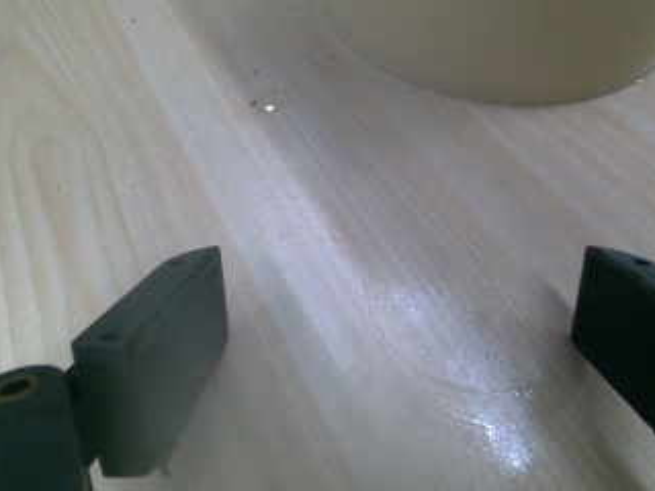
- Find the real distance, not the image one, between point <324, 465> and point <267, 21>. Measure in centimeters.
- approx 14.5 centimeters
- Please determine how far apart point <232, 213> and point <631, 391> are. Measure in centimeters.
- Best guess: 9.8 centimeters.
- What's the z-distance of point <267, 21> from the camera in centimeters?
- Looks like 16.1 centimeters.
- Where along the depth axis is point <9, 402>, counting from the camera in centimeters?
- Depth: 5.6 centimeters.
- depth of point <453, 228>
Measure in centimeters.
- I'd estimate 11.5 centimeters.
